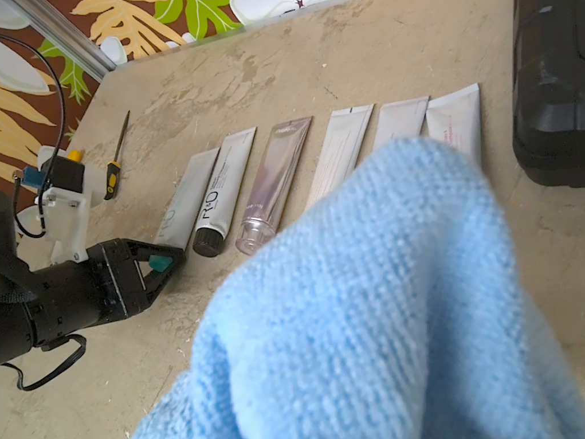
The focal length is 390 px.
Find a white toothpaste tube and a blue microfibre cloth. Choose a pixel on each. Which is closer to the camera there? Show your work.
White toothpaste tube: at (454, 119), depth ≈ 33.7 cm
Blue microfibre cloth: at (373, 403), depth ≈ 6.1 cm
Depths: 6.1 < 33.7
Closer: blue microfibre cloth
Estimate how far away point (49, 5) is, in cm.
69.6
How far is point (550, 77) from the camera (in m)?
0.23
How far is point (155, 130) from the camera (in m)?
0.59
